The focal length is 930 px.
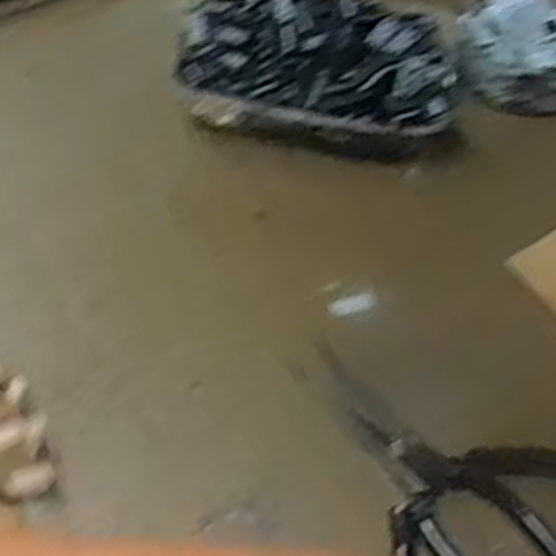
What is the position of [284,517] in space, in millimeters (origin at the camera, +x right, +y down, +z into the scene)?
(2, 103, 427)

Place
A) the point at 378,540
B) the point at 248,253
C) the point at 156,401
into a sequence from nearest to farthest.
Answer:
the point at 378,540, the point at 156,401, the point at 248,253

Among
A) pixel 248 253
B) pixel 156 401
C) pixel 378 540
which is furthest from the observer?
pixel 248 253

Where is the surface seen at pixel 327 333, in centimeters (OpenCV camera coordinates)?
(2.5, 2.7, 49.5)

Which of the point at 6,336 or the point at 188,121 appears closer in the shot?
the point at 6,336

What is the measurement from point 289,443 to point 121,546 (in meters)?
0.11

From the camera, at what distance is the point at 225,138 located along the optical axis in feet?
1.81

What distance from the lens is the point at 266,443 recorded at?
449 mm

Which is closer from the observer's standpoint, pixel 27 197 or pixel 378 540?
pixel 378 540

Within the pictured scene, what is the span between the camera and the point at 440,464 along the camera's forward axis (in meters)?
0.44

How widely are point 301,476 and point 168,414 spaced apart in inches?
2.86

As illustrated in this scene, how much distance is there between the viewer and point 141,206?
0.53 m

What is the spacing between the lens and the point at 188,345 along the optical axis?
1.608ft

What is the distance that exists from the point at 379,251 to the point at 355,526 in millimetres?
149

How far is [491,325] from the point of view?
488 mm

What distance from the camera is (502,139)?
578 millimetres

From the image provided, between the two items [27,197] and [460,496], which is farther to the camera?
[27,197]

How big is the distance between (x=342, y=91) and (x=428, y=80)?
0.175 feet

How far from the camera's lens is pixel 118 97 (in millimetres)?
573

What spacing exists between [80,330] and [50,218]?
0.07 meters

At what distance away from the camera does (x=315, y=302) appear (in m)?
0.51

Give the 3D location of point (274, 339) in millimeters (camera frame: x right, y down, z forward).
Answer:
(-2, 31, 493)

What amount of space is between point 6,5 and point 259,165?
22.5cm
